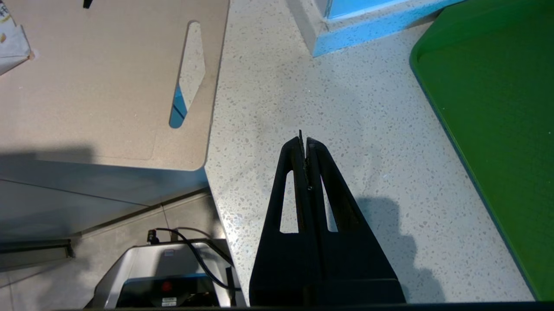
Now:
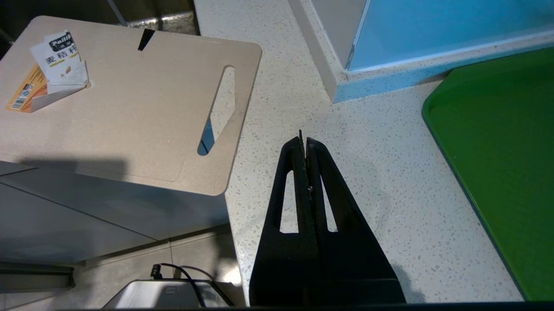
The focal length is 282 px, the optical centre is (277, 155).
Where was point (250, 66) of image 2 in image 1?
[217, 20]
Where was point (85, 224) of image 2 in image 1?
[70, 200]
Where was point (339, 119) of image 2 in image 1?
[321, 75]
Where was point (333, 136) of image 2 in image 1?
[316, 95]
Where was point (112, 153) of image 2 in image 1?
[75, 133]
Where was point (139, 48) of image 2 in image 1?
[84, 6]
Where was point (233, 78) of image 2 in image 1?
[200, 35]
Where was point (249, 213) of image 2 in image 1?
[232, 186]
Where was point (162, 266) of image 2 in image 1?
[157, 231]
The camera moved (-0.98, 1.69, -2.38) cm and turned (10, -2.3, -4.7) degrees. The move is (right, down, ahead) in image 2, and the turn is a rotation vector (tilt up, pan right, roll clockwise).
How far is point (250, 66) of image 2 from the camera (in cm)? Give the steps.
Same point in image 1: (217, 20)
Lens distortion: small
Without the rotation = (217, 20) rotated by (-10, 2.3, 4.7) degrees = (241, 73)
Shift in x = 241 - 250 = -9 px, too small to triangulate
Estimated depth ≈ 41.5 cm
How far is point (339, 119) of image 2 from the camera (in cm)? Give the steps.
Same point in image 1: (321, 75)
Lens distortion: small
Without the rotation = (321, 75) rotated by (-10, 2.3, 4.7) degrees = (335, 130)
Shift in y = 130 - 119 = 11 px
Pixels from centre = 130 - 155 = -25 px
Depth = (focal length · move down - pixels from centre · move ahead) / shift = (282 · 1.69 - (-25) · (-2.38)) / 11 = (476.58 - 59.5) / 11 = 417.08 / 11 = 37.9 cm
